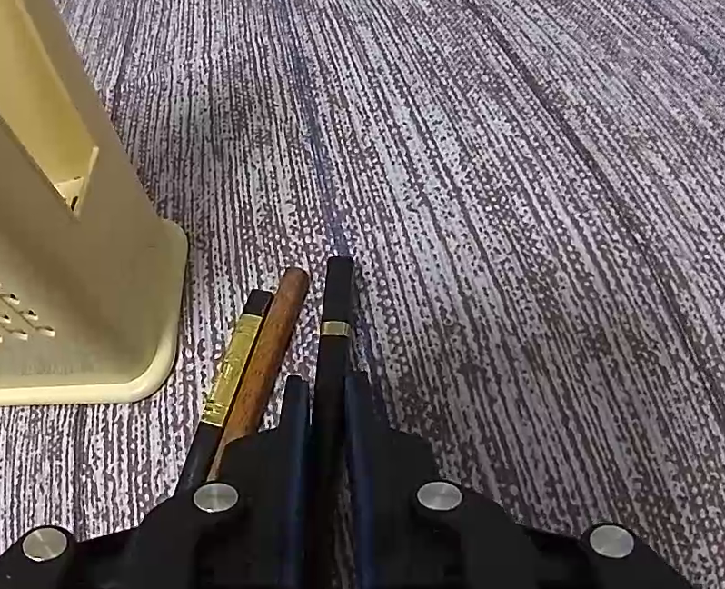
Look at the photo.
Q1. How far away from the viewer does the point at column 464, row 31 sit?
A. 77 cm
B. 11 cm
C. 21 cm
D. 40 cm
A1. C. 21 cm

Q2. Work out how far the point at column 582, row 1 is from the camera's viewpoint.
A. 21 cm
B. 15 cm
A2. A. 21 cm

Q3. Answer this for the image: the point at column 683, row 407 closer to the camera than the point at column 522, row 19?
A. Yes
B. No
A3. A. Yes

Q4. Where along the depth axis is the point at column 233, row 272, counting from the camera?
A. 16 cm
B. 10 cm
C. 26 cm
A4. A. 16 cm

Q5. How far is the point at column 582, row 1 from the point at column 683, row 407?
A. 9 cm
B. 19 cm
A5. B. 19 cm

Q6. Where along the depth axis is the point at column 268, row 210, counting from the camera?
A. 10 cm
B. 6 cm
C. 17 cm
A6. C. 17 cm

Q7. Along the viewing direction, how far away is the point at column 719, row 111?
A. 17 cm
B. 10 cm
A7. A. 17 cm

